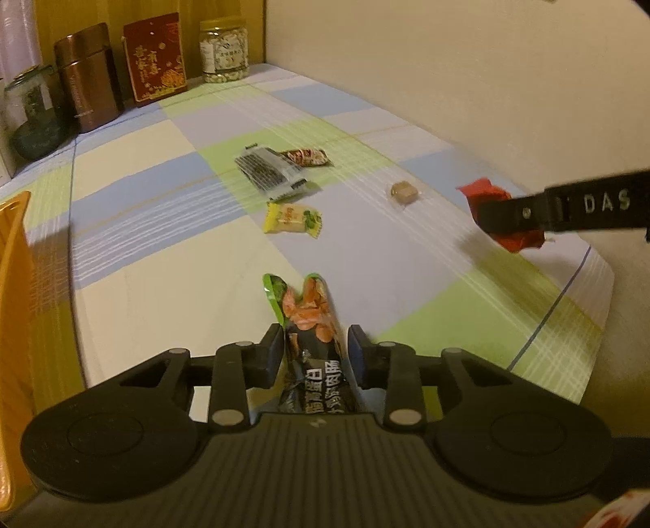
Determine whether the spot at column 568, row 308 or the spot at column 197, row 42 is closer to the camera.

the spot at column 568, row 308

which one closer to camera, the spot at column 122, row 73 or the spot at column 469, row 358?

the spot at column 469, row 358

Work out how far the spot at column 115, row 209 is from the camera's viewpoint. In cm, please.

approximately 25.7 centimetres

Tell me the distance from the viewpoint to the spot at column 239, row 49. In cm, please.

approximately 48.6 centimetres

